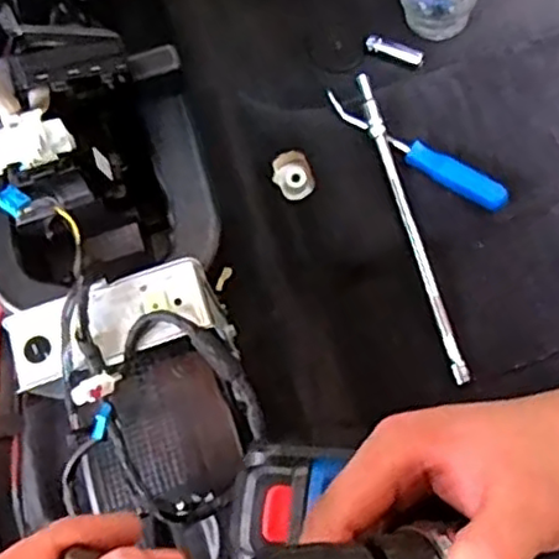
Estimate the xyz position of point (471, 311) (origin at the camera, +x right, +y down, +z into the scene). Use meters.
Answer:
(0.179, 0.029, 0.687)

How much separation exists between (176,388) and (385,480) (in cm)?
26.7

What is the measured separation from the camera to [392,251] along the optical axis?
683 mm

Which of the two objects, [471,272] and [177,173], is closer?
[177,173]

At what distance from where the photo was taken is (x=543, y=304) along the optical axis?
2.224ft

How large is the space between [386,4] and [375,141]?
23.1 centimetres

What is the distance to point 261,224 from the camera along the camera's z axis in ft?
2.207

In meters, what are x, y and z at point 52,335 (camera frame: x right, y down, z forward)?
(-0.160, 0.039, 0.545)

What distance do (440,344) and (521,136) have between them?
21.7 cm

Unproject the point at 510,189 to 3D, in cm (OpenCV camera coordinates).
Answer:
(21.8, -8.5, 68.9)

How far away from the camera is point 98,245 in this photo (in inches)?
24.55

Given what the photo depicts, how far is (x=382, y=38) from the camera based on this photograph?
2.626ft

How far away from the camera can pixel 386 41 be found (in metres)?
0.800

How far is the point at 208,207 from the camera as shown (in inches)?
23.34

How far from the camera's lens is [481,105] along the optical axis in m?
0.714

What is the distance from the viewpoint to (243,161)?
69.1cm

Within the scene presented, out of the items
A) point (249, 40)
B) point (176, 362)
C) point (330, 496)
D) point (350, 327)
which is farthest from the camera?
point (249, 40)

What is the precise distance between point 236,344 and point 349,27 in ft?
1.372

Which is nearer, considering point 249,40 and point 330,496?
point 330,496

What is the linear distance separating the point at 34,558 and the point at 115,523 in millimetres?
26

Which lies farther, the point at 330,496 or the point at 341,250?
the point at 341,250

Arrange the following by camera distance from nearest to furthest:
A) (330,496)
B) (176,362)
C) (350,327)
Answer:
(330,496) → (176,362) → (350,327)

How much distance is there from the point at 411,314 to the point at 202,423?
0.233 meters
